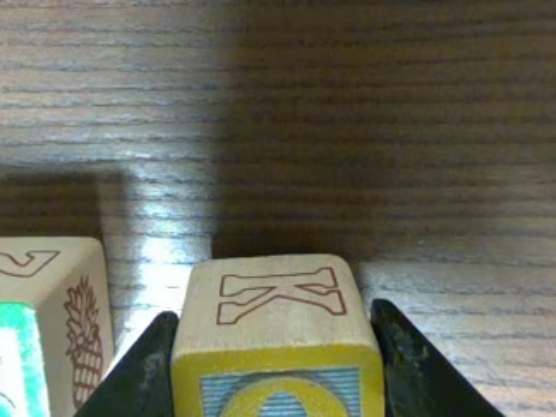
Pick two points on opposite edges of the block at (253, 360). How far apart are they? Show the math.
True size ≈ 2.9 cm
Edge pixels: (172, 360), (380, 360)
Size in the image = 380 − 172 = 208 px
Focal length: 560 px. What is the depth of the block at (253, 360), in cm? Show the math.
Distance from the camera = focal length × true size / size in the image = 560 × 2.9 / 208 = 7.8 cm
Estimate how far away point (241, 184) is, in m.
0.110
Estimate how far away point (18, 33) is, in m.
0.108
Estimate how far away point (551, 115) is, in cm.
10.3
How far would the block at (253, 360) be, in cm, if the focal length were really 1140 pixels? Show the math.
Distance from the camera = focal length × true size / size in the image = 1140 × 2.9 / 208 = 15.9 cm
